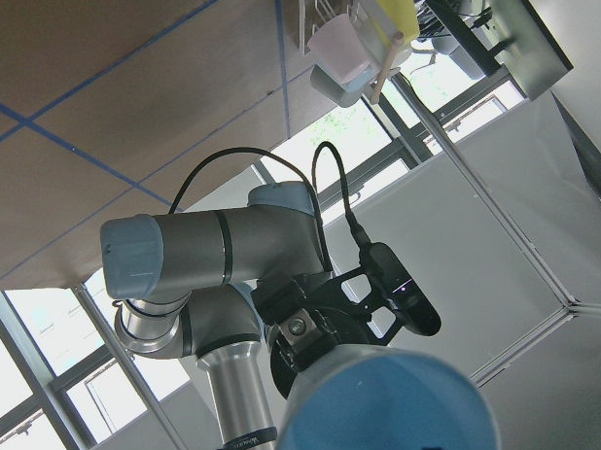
Is point (389, 42) or is point (211, 104) the farther one from the camera?
Answer:
point (211, 104)
What's the depth to point (214, 114) in centimeters? No need to be exact.
Answer:
92 cm
Estimate how far from the lens point (598, 91) is. Answer in centimeters. No need to be exact.
Answer:
245 cm
Estimate how far from the lens point (117, 146) is. Answer in centimeters. No need to be exact.
Answer:
79 cm
From the camera, how far is point (346, 38) in centimeters? No need to be exact.
Answer:
69 cm
